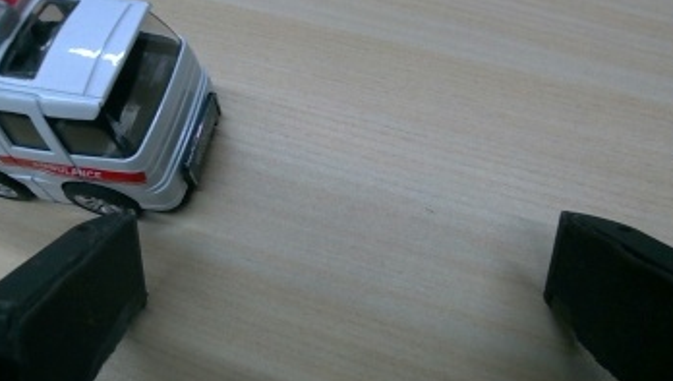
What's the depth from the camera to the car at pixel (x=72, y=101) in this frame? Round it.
0.07 m

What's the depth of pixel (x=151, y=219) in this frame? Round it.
0.10 m

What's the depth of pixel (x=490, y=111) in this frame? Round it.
0.12 m

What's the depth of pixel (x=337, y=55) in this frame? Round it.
0.13 m

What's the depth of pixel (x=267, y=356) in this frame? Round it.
0.09 m

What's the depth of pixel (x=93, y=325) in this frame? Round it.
0.06 m

